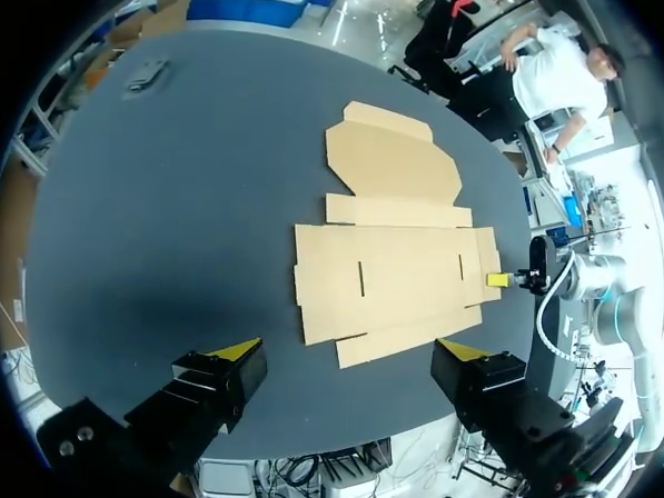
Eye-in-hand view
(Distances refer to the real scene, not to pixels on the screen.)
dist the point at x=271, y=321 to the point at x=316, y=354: 6.5 cm.
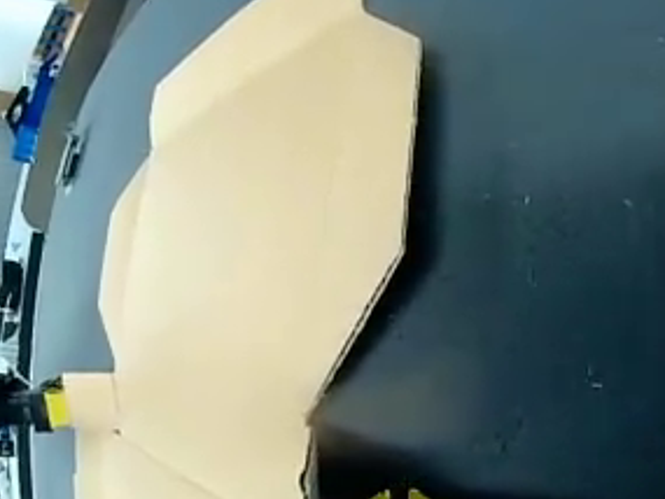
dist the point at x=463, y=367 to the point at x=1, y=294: 153.5 cm.
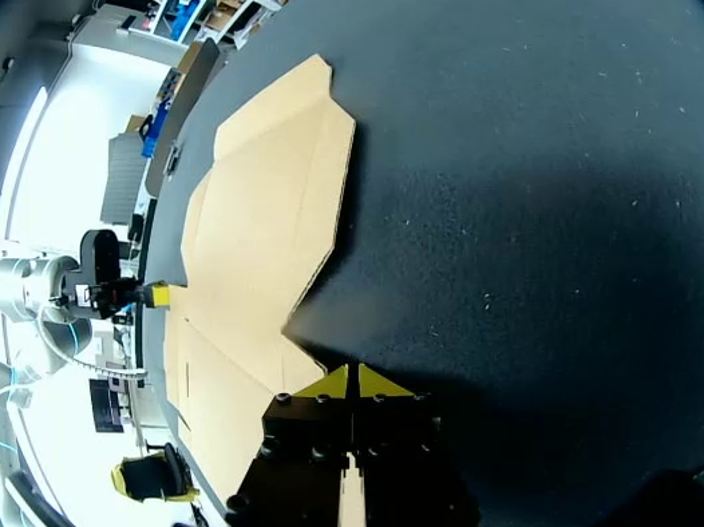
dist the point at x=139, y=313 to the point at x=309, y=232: 141.4 cm.
